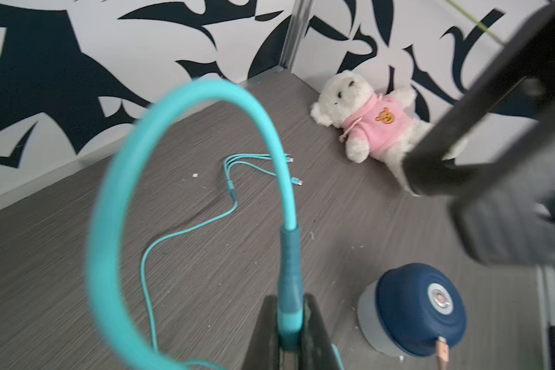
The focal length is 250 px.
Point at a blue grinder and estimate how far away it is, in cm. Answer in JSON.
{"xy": [418, 310], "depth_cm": 26.0}
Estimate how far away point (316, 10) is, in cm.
62.6
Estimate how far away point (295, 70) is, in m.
0.740
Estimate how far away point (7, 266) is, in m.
0.270
